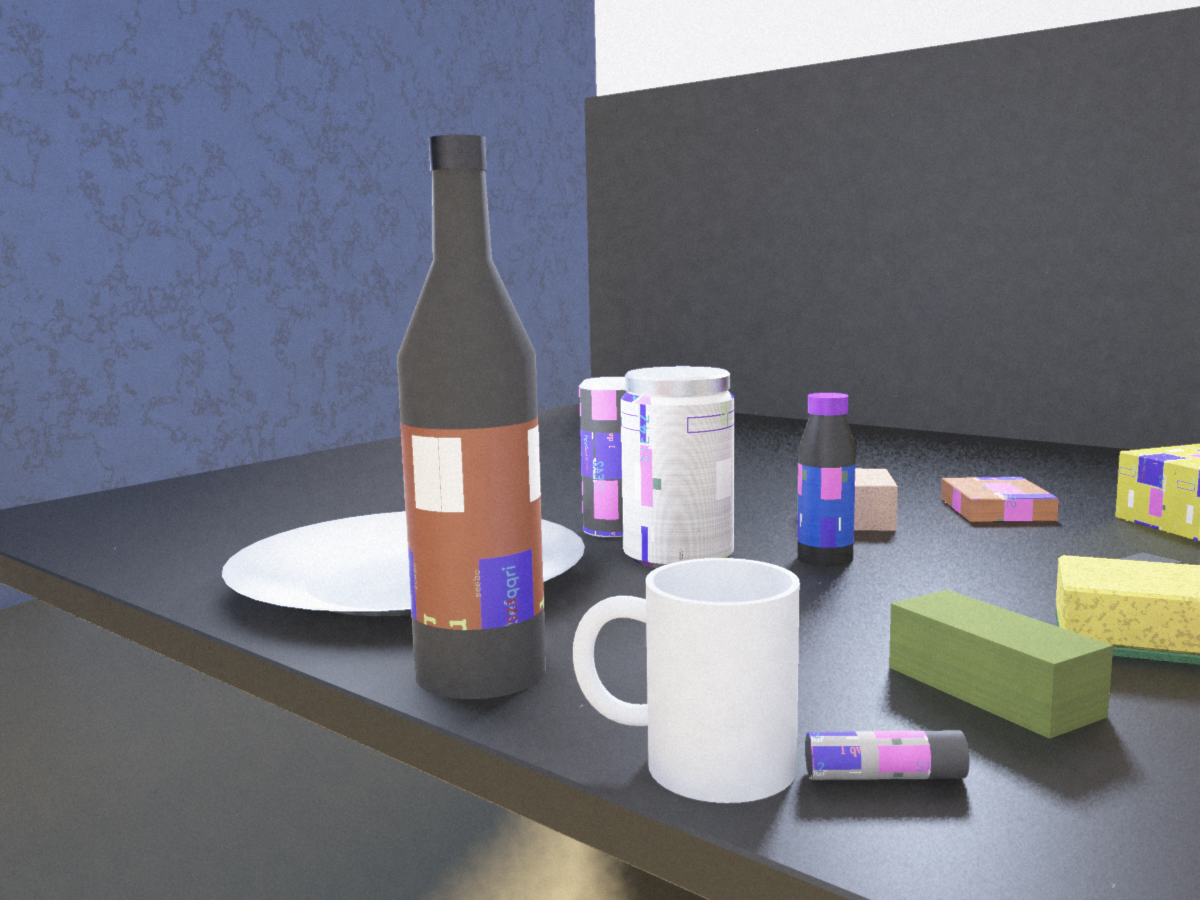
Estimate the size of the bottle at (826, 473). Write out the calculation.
Real size ≈ 13.2 cm
Endpoints: (825, 565), (828, 393)
Size in pixels = √((828 - 825)² + (565 - 393)²) = 172 px
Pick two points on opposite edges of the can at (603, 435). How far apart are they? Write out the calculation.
Real size ≈ 13.6 cm
Endpoints: (603, 378), (603, 539)
Size in pixels = 539 - 378 = 161 px
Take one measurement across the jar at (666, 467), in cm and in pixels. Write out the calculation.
Real size ≈ 8.5 cm
Endpoints: (622, 467), (733, 467)
Size in pixels = 733 - 622 = 111 px
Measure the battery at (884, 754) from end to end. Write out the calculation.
Real size ≈ 7.2 cm
Endpoints: (805, 755), (968, 754)
Size in pixels = √((968 - 805)² + (755 - 754)²) = 163 px
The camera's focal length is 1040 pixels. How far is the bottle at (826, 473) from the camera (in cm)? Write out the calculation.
Depth = focal length · real size / size in pixels = 1040 · 13.2 / 172 = 79.8 cm
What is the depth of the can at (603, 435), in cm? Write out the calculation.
Depth = focal length · real size / size in pixels = 1040 · 13.6 / 161 = 87.9 cm
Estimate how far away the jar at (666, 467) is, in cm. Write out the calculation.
Depth = focal length · real size / size in pixels = 1040 · 8.5 / 111 = 79.6 cm
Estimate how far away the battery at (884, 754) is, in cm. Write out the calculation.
Depth = focal length · real size / size in pixels = 1040 · 7.2 / 163 = 45.9 cm
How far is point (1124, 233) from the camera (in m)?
1.202
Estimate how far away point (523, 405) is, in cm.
56.1
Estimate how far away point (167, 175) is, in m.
3.035
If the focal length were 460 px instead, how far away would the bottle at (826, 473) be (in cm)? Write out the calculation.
Depth = focal length · real size / size in pixels = 460 · 13.2 / 172 = 35.3 cm
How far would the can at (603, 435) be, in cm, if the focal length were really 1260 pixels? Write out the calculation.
Depth = focal length · real size / size in pixels = 1260 · 13.6 / 161 = 106.4 cm
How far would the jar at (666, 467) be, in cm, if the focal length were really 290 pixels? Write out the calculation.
Depth = focal length · real size / size in pixels = 290 · 8.5 / 111 = 22.2 cm
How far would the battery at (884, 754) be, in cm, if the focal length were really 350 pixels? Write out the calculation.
Depth = focal length · real size / size in pixels = 350 · 7.2 / 163 = 15.5 cm
